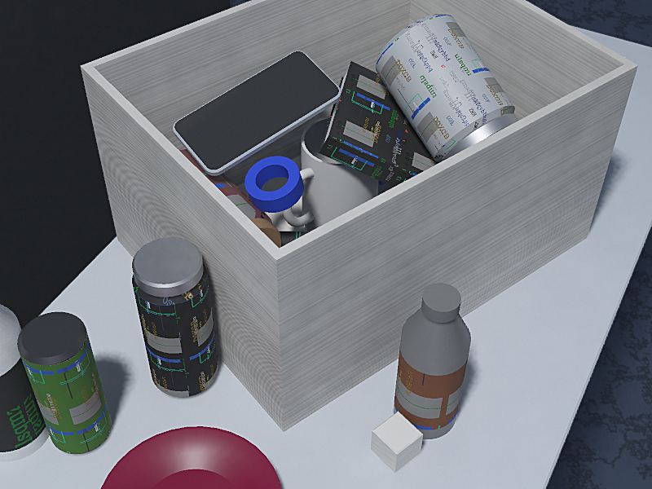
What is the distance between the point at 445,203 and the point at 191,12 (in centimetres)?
84.5

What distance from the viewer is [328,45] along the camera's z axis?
998 millimetres

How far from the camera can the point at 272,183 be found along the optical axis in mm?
1042

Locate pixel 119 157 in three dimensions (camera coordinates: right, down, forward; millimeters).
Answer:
(-190, -80, 851)

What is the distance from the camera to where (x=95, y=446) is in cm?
79.6

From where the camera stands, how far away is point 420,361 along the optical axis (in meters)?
0.74

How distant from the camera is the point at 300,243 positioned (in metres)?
0.67

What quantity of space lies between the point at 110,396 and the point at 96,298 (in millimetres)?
122

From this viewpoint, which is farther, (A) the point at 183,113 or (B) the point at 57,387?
(A) the point at 183,113

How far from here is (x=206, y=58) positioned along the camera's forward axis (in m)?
0.90

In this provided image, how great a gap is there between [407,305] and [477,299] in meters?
0.12

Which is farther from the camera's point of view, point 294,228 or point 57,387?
point 294,228

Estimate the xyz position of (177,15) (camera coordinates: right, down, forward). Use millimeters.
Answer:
(-231, -356, 1438)

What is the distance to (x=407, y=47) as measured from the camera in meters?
0.86

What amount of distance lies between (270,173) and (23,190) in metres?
0.51

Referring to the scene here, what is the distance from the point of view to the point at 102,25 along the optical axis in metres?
1.28

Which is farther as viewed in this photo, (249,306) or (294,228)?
(294,228)

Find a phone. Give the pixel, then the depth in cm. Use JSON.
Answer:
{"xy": [256, 112], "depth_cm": 89.1}
